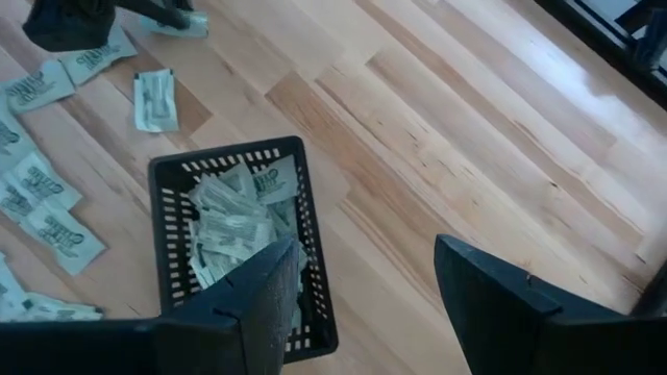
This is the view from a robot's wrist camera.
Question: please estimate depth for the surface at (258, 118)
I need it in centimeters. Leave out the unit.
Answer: 31.0

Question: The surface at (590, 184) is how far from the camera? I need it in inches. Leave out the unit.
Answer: 12.6

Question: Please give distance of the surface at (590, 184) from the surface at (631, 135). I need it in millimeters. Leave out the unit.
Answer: 70

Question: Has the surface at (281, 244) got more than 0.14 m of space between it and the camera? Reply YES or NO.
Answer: NO

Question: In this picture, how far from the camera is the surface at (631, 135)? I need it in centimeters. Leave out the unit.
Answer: 33.3

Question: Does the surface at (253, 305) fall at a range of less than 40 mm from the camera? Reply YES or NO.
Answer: NO

